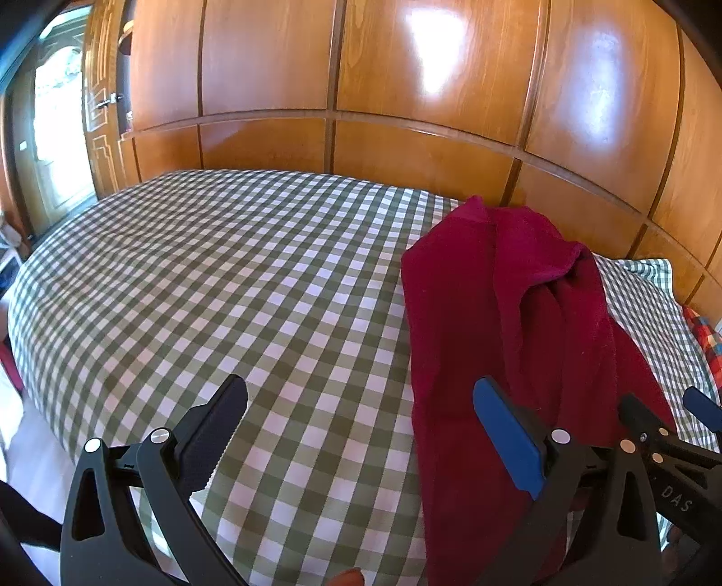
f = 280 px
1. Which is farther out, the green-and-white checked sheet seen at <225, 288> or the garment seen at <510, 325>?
green-and-white checked sheet
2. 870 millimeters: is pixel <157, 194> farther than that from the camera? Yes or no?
no
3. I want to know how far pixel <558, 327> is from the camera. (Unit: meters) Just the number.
0.192
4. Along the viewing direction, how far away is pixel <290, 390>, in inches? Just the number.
7.8
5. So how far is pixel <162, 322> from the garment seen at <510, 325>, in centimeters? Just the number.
32.0
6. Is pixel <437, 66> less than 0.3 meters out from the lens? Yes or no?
no
